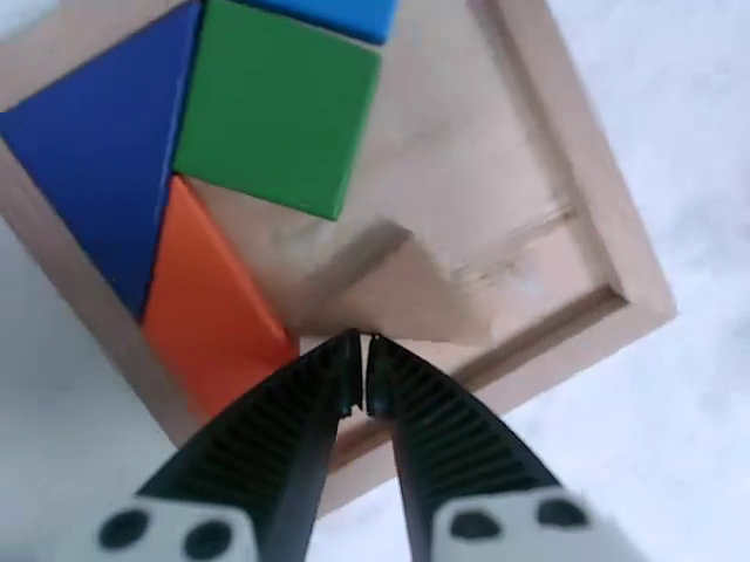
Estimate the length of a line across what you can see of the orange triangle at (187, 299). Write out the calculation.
Actual size: about 2.6 cm
Opposite edges: (143, 331), (242, 262)
Apparent size = sqrt((242 - 143)^2 + (331 - 262)^2) = 121 px
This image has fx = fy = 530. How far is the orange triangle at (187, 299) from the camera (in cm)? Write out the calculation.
Distance = focal length * actual size / apparent size = 530 * 2.6 / 121 = 11.4 cm
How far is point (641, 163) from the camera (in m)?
0.128
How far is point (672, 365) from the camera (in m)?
0.140
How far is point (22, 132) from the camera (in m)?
0.106
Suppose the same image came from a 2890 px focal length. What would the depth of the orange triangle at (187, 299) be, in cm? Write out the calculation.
Distance = focal length * actual size / apparent size = 2890 * 2.6 / 121 = 62.1 cm
